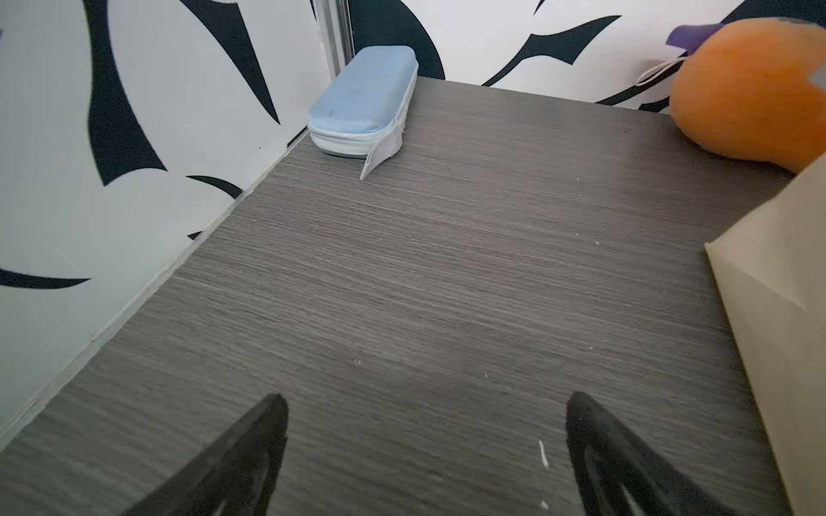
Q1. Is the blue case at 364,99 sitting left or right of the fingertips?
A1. left

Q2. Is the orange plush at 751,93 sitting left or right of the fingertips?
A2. right

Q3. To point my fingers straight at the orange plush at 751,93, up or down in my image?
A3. up

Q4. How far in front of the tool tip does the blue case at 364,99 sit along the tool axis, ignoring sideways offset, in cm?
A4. 23

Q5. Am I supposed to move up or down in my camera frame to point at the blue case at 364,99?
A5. up

